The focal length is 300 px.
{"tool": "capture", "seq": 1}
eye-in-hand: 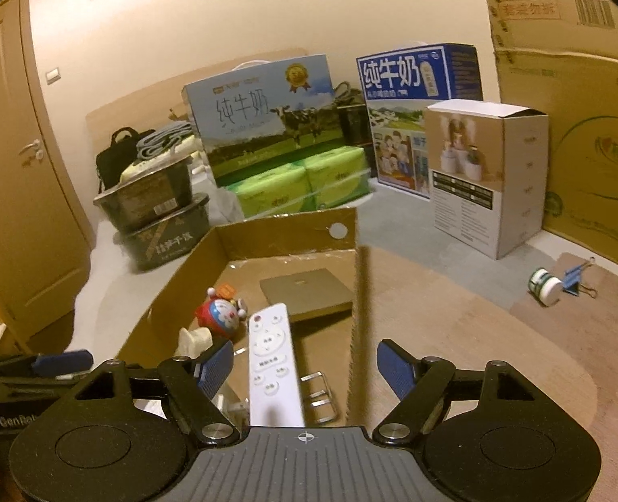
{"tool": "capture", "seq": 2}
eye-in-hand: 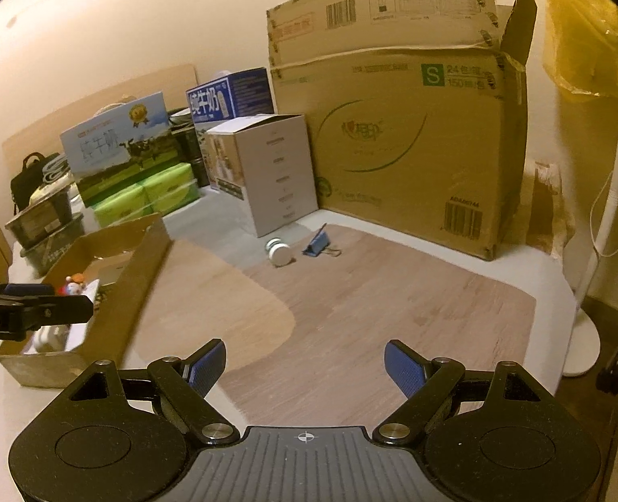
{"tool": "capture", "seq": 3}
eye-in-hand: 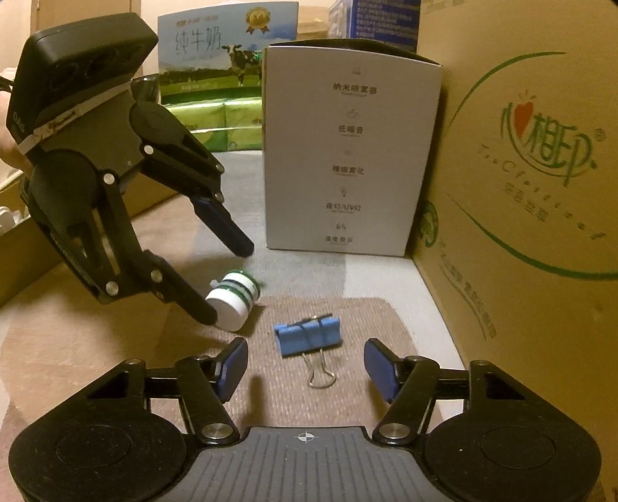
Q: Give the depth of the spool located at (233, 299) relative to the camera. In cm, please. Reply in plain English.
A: It's about 18.4 cm away.
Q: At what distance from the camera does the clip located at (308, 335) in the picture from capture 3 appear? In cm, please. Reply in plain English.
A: It's roughly 18.2 cm from the lens.
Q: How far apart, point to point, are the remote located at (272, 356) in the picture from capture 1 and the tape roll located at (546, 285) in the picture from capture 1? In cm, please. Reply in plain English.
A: Straight line: 27.8 cm.
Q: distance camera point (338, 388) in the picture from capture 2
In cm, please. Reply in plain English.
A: Close to 24.6 cm.
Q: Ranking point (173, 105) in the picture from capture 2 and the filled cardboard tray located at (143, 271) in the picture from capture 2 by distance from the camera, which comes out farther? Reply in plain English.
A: Probably point (173, 105) in the picture from capture 2.
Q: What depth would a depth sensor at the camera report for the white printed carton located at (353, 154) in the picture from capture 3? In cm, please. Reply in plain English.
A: Somewhere near 22.4 cm.
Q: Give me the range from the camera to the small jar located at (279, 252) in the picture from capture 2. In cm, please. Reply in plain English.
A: The camera is 40.8 cm from the small jar located at (279, 252) in the picture from capture 2.
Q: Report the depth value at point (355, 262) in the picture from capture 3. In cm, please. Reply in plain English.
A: About 26.5 cm.
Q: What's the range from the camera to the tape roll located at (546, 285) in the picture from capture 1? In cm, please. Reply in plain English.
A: Its depth is about 23.7 cm.
